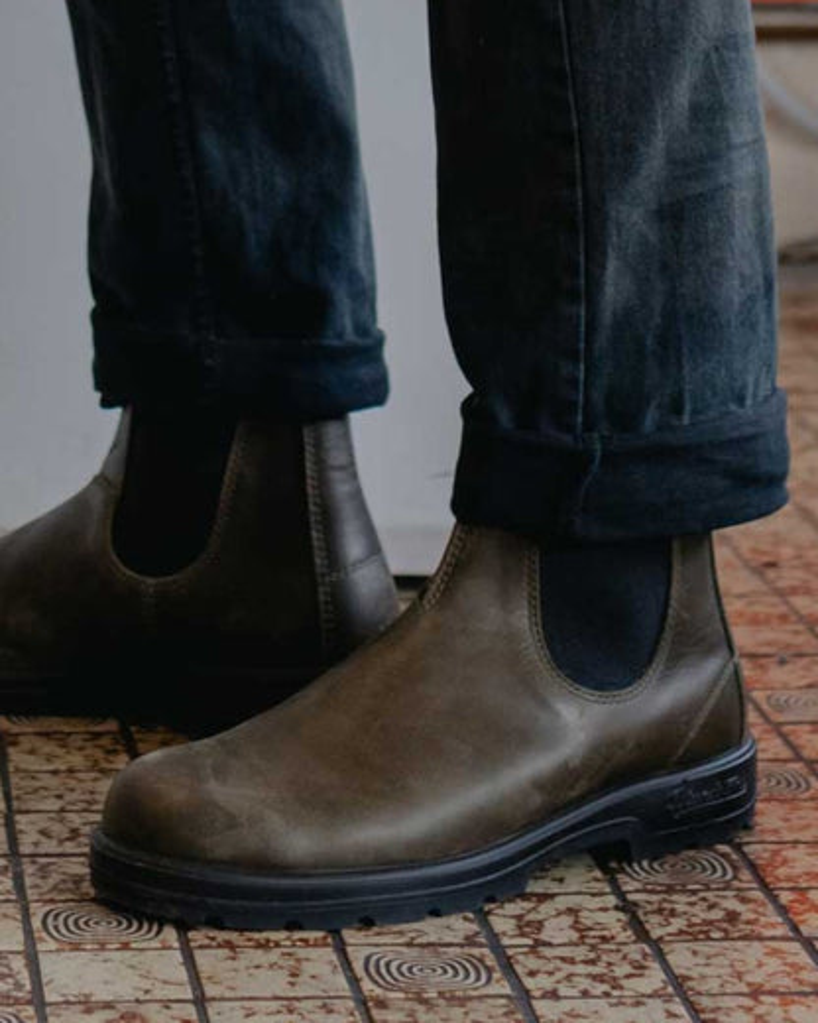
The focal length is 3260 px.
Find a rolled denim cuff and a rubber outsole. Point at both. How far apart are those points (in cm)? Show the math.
Rolled denim cuff: at (626, 479), depth ≈ 137.5 cm
Rubber outsole: at (439, 882), depth ≈ 137.7 cm
Gap in the image plane ≈ 18.8 cm
Depth gap = 137.7 - 137.5 = 0.2 cm
Straight-line distance = sqrt(gap in the image plane^2 + depth gap^2) = sqrt(18.8^2 + 0.2^2) = 18.8 cm
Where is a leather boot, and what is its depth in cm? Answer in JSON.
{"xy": [441, 764], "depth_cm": 138.6}
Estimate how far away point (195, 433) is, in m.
1.567
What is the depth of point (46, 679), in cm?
161.6
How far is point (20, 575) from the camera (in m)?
1.622
